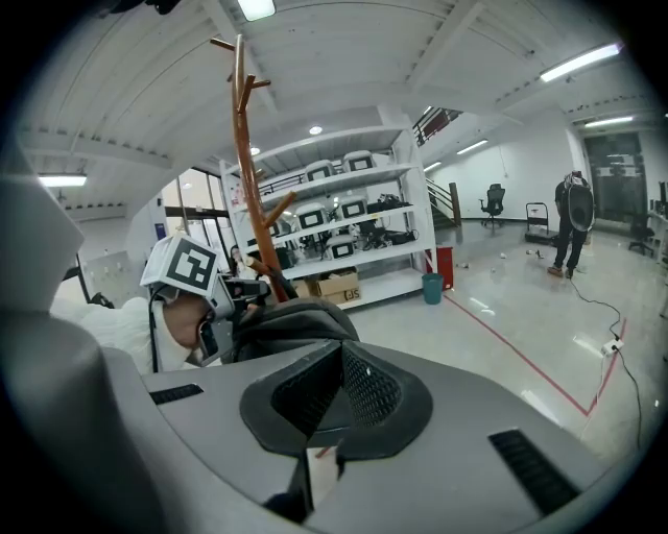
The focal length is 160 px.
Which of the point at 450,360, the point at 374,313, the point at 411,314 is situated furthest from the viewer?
the point at 374,313

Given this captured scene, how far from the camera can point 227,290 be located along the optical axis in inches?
7.03

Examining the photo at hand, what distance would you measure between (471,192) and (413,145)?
4.333 metres

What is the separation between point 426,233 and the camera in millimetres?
1695

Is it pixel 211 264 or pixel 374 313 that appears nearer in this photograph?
pixel 211 264

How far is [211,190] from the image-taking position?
191.91 inches

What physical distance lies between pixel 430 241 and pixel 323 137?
1480mm

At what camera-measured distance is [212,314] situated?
6.38 inches

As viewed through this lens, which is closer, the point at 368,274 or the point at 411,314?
the point at 411,314

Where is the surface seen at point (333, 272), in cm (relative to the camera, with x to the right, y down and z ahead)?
(-8.7, 7.1, 175.5)

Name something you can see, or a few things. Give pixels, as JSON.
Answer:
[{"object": "bag", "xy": [296, 321]}]

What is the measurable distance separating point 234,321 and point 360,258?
1399mm

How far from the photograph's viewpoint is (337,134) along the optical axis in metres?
1.211

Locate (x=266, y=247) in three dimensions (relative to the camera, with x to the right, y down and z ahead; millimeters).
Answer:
(-153, -38, 304)

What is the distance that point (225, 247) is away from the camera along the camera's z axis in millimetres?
5466

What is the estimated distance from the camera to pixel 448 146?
338.6 cm

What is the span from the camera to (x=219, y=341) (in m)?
0.168

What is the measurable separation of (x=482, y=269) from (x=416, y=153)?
1.788 m
